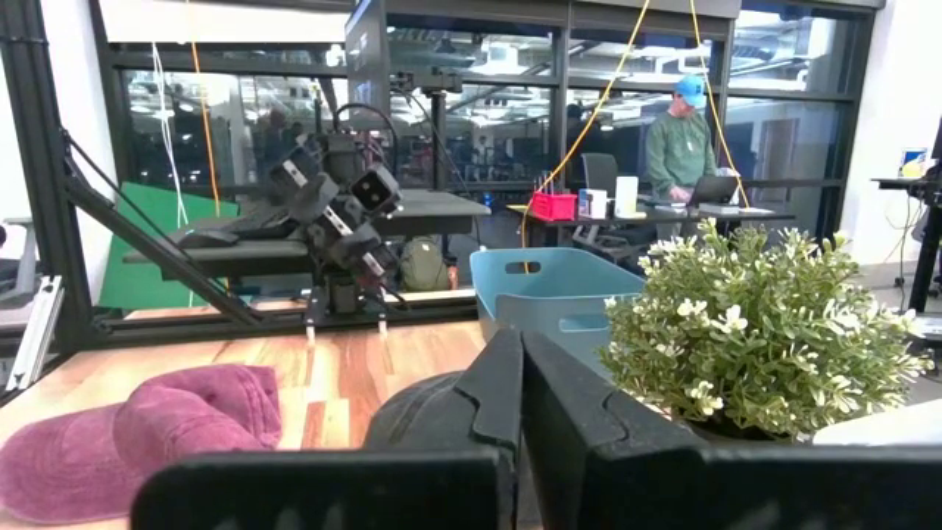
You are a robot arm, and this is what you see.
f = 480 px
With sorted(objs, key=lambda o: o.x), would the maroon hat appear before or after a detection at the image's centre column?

Before

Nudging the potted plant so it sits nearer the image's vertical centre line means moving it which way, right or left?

Left

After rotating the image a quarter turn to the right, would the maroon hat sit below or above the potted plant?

Above

